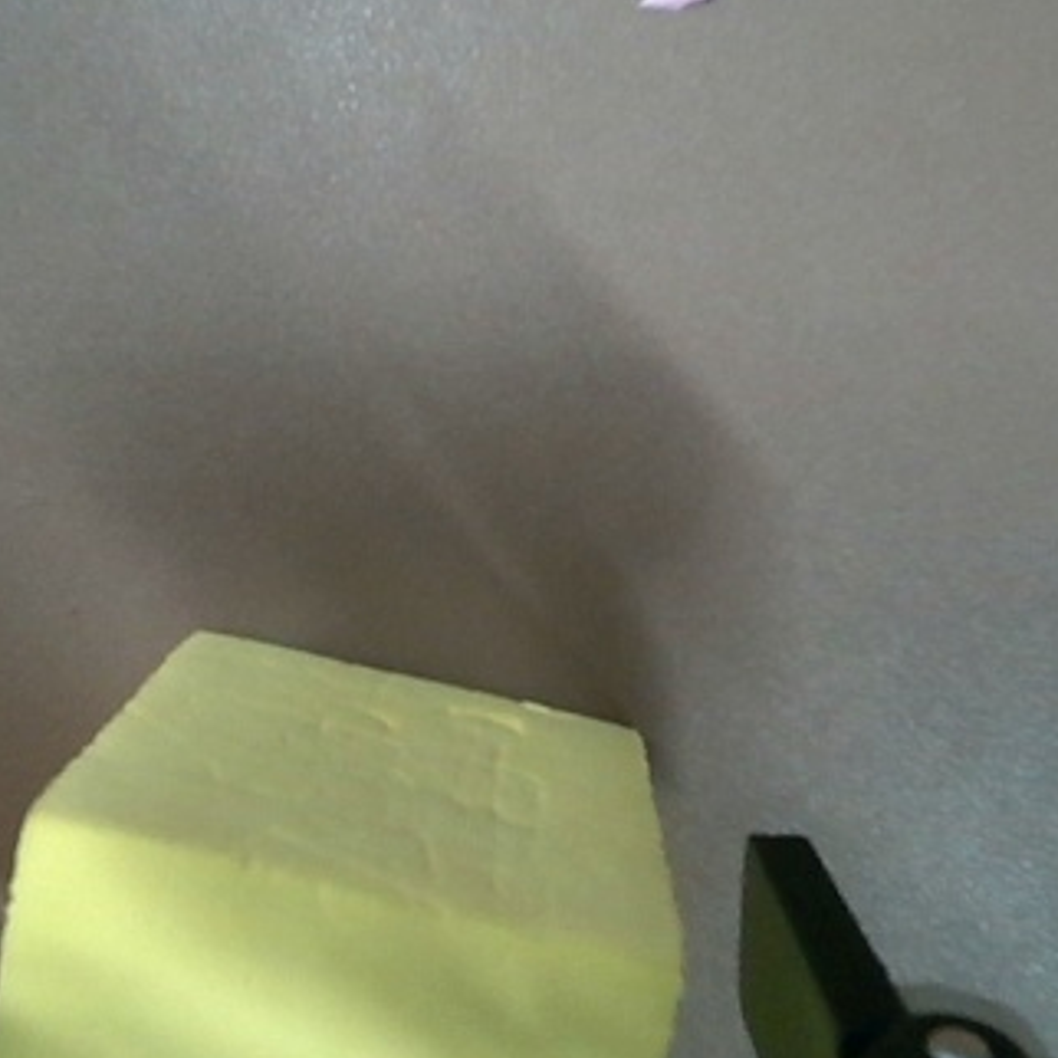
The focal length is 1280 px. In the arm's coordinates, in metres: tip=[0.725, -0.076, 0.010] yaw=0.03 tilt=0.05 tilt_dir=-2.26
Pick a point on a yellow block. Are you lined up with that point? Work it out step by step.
Yellow block: at (343, 938)
Where the gripper would land: (370, 899)
Offset right in the image ≈ 0.003 m
Offset up in the image ≈ 0.021 m, ignoring height (the point only appears below the landing spot because of the viewpoint)
Image right, in the arm's axes = (cos(yaw), sin(yaw)) = (cos(0.03), sin(0.03)) = (1.000, 0.030)
Image up, in the arm's axes = (-sin(yaw), cos(yaw)) = (-0.030, 1.000)
Move = offset right · image right + offset up · image up = 0.003 · (1.000, 0.030) + 0.021 · (-0.030, 1.000) = (0.002, 0.021) m
New position = tip + move = (0.725, -0.076) + (0.002, 0.021) = (0.727, -0.055) m
Length of the move = √(0.002² + 0.021²) = 0.021 m
Lined up (within 0.02 m)? 0.021 ≥ 0.02, so no
